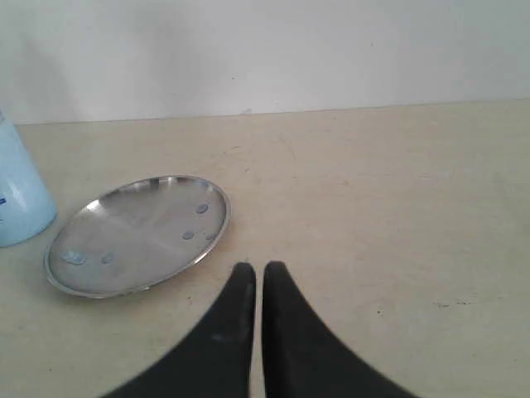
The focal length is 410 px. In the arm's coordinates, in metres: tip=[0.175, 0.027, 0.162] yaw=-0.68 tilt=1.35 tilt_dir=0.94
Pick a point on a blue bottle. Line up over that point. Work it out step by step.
Blue bottle: pixel (28, 211)
Spot straight below the gripper: below the picture
Error right in the picture ≈ -0.299 m
Error up in the picture ≈ 0.297 m
Picture right, in the arm's axes = (cos(yaw), sin(yaw)) = (cos(-0.68), sin(-0.68)) = (0.778, -0.629)
Picture up, in the arm's axes = (-sin(yaw), cos(yaw)) = (0.629, 0.778)
Move = error right * picture right + error up * picture up = -0.299 * (0.778, -0.629) + 0.297 * (0.629, 0.778) = (-0.046, 0.419) m
Target = tip + move = (0.175, 0.027) + (-0.046, 0.419) = (0.129, 0.446) m
Length of the move = sqrt((-0.046)^2 + 0.419^2) = 0.422 m
Lined up already (within 0.02 m)? 0.422 >= 0.02, so no
